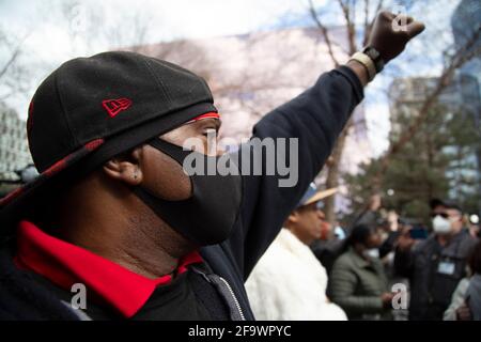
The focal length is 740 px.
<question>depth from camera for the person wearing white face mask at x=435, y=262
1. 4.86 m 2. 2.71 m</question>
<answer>1. 4.86 m</answer>
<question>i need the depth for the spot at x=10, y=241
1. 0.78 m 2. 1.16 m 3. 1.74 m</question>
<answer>3. 1.74 m</answer>
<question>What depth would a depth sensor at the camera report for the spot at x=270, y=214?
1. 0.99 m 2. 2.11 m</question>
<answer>2. 2.11 m</answer>
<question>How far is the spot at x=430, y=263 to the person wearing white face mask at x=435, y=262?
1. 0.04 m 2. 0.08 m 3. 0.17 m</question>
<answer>1. 0.04 m</answer>
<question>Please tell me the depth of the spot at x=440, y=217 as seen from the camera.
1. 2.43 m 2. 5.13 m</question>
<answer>2. 5.13 m</answer>
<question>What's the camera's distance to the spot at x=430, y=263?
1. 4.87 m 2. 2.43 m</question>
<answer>1. 4.87 m</answer>
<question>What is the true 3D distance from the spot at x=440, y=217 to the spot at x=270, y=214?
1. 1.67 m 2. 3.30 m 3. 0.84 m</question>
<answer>2. 3.30 m</answer>
